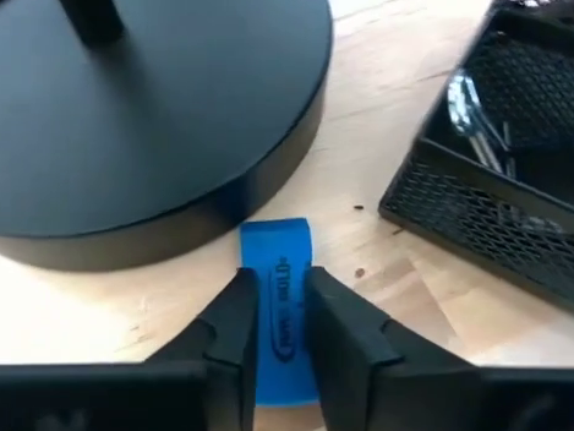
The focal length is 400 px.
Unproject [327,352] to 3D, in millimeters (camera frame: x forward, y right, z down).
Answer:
(82, 8, 28)

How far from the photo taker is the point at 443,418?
0.144 feet

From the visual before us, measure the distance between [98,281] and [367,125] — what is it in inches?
3.55

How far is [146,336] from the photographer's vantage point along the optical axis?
98 mm

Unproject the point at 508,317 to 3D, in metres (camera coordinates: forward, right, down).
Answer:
(0.101, 0.054, 0.025)

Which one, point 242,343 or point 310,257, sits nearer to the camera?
point 242,343

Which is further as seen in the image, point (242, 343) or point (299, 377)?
point (299, 377)

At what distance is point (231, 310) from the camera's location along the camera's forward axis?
77 millimetres

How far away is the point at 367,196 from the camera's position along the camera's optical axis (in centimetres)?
11.4

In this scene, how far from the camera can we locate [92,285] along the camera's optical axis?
0.10 m

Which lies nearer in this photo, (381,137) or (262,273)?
(262,273)

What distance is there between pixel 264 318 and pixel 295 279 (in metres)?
0.01

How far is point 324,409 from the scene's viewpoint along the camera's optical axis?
0.284 feet

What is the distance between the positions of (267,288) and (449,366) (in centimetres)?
4.8

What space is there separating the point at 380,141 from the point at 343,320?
2.50 inches

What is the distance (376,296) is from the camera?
10.3 cm

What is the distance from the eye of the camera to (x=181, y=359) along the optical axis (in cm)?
5.9

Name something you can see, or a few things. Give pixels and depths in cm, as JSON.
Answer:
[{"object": "small blue block", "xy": [275, 301], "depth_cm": 9.7}]
